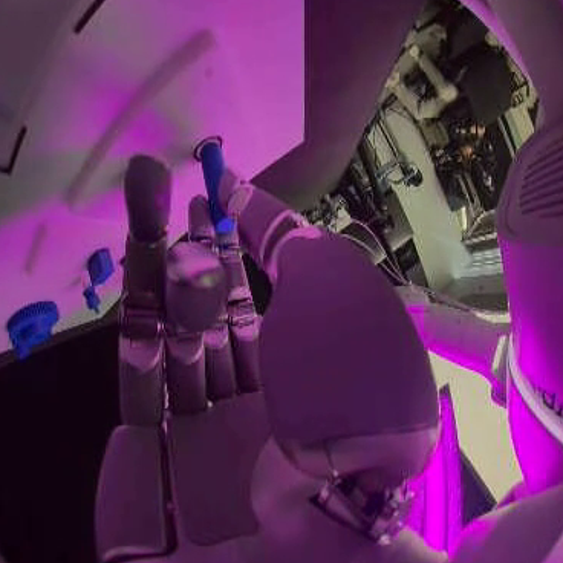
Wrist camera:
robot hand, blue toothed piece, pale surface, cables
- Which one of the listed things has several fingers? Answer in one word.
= hand
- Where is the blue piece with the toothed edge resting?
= on the pale surface, near its edge
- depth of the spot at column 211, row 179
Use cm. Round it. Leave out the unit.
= 11
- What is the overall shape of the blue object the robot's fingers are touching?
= a long, thin cylinder
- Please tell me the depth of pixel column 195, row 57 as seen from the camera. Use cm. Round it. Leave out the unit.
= 7
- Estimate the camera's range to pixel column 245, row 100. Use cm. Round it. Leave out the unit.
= 11
